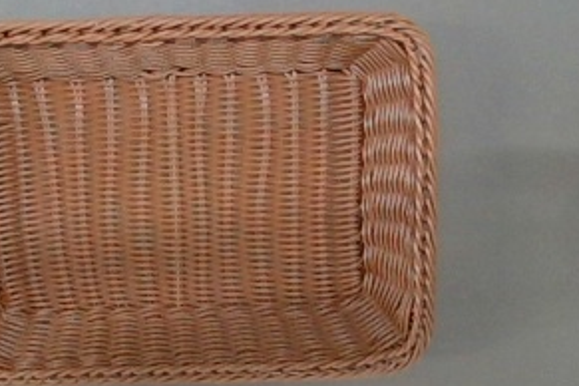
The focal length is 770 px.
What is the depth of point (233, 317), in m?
0.565
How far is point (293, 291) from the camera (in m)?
0.578
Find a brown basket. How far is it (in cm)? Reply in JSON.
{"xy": [160, 199], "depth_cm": 56.4}
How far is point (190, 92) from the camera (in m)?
0.553
